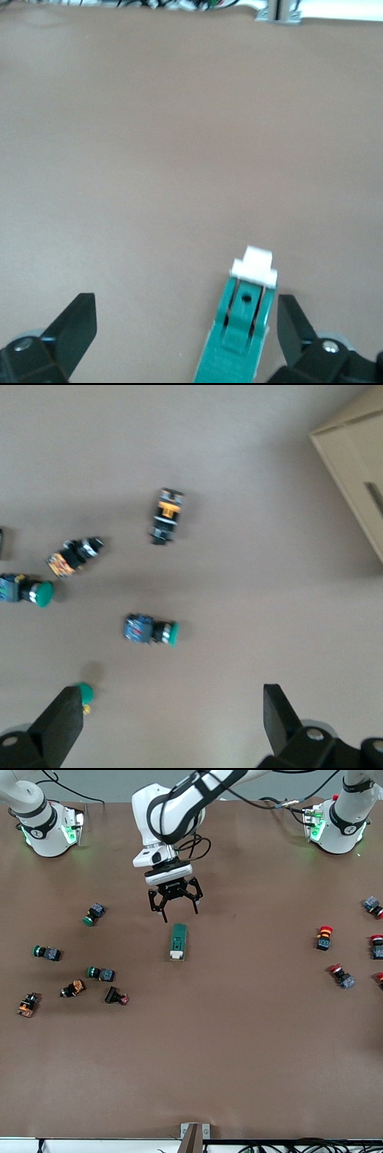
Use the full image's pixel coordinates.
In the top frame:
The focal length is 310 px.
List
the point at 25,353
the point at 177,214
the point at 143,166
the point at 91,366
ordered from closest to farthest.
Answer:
the point at 25,353, the point at 91,366, the point at 177,214, the point at 143,166

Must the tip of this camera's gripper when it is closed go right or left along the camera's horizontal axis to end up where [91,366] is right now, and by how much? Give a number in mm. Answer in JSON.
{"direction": "left", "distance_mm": 88}

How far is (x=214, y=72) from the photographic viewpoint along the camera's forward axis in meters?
0.51

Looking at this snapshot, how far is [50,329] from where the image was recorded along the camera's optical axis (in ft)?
0.39

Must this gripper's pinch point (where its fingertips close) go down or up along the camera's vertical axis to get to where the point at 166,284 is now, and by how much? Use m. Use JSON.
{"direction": "down", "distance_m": 0.031}

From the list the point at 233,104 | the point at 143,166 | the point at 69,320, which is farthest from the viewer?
the point at 233,104

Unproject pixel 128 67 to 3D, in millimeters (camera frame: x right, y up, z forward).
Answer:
(-110, 215, 543)

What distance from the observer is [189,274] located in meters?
0.32

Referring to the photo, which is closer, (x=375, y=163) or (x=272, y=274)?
(x=272, y=274)

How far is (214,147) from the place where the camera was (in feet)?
1.35

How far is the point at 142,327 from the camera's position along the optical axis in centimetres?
29.5

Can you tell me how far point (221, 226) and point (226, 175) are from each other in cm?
7.2

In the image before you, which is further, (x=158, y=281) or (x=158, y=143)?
(x=158, y=143)

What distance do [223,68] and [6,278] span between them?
425 mm

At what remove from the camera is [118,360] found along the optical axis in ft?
0.92

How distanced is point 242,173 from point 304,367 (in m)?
0.30

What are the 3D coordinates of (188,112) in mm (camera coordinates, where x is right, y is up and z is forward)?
(-4, 117, 458)

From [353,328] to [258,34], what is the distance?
0.50 m

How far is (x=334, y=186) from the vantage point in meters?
0.35

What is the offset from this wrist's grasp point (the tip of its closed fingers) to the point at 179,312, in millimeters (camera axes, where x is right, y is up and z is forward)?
(-9, -53, 135)

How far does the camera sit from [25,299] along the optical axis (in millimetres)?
326

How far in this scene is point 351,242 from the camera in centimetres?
31.3

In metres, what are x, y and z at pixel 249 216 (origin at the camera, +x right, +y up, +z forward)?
(0.066, -0.028, 0.348)

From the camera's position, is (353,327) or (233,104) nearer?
(353,327)

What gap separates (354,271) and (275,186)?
0.13 metres

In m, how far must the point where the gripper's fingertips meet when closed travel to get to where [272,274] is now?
0.12

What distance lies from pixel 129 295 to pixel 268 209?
17.6 centimetres
